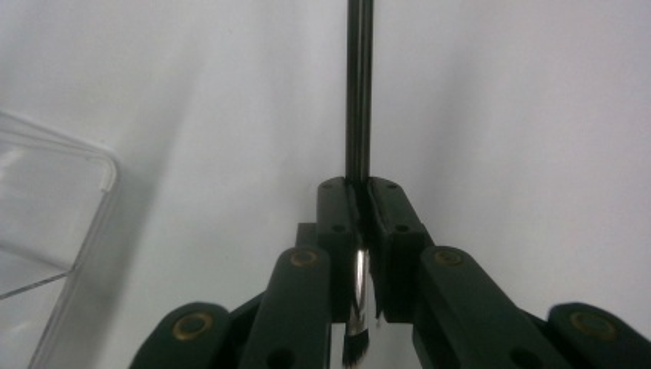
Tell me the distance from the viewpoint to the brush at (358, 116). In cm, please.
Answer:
I'd say 8.5cm.
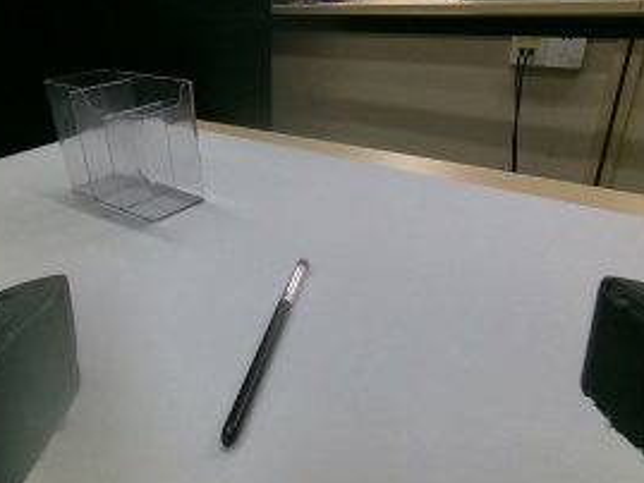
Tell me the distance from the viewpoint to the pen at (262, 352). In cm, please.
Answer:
I'd say 25.9cm.
